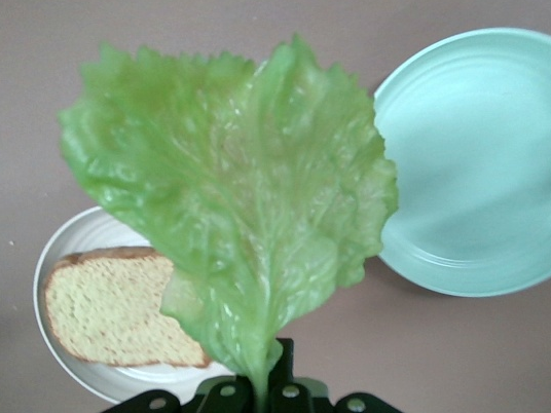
Give me the depth of point (64,80). (in m)
=> Around 0.346 m.
Looking at this photo, what's the depth of point (15,152) (m)?
=> Around 0.364 m.
Camera distance of point (23,102) (m)?
=> Around 0.354 m.
Which sits closer to the camera, point (315,68) or point (390,155), in this frame?
=> Point (315,68).
Tell me which of point (221,290) and point (503,205) sits nearer to the lens.
=> Point (221,290).
What distance is there between point (221,290) and point (503,205) (m)?
=> Around 0.267 m.
So how far is point (315,68) from point (23,102) (m)?
=> Around 0.322 m.
